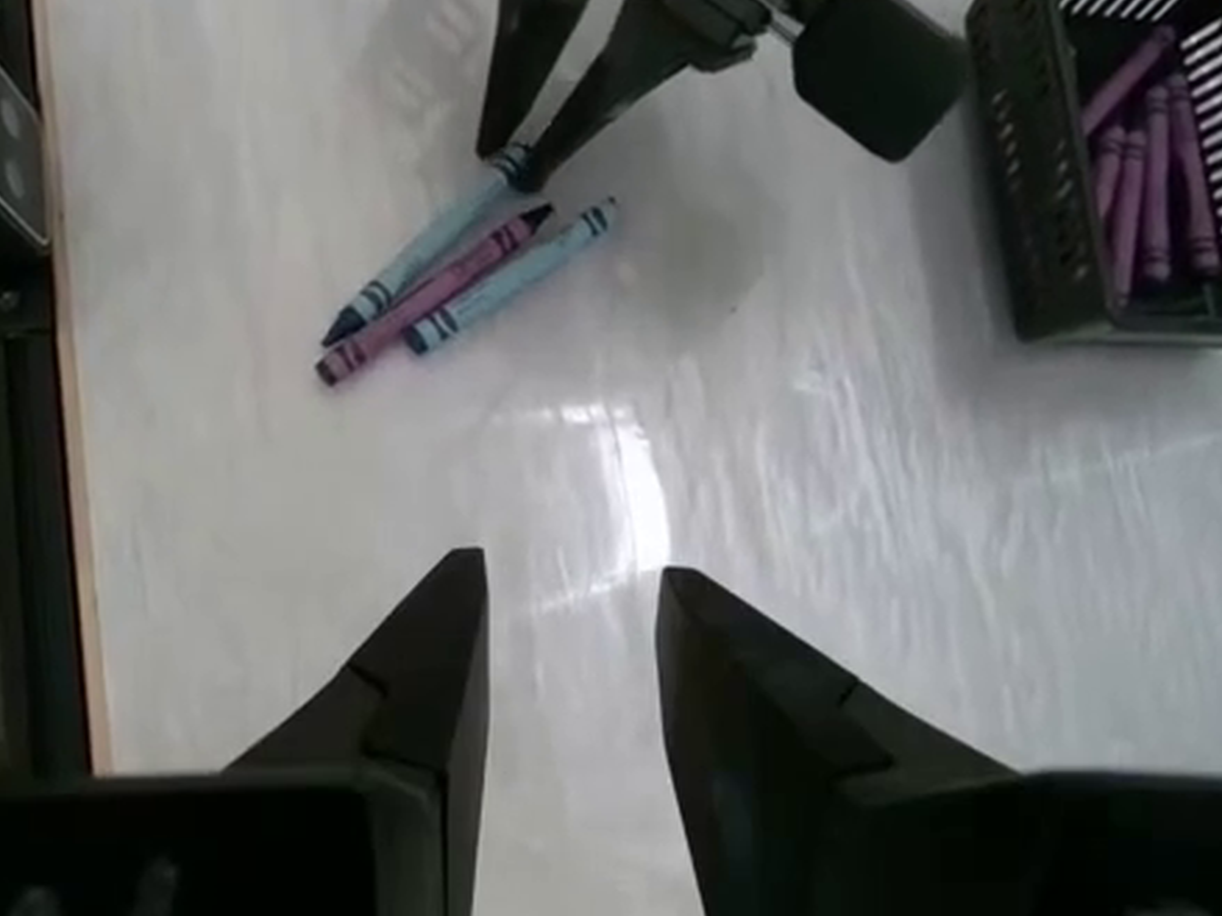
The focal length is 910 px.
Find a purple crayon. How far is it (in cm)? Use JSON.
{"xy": [346, 360], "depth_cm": 26.9}
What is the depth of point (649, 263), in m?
0.296
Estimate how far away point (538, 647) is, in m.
0.261
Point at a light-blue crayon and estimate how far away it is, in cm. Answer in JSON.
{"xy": [524, 271], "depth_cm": 28.1}
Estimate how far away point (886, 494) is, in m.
0.289
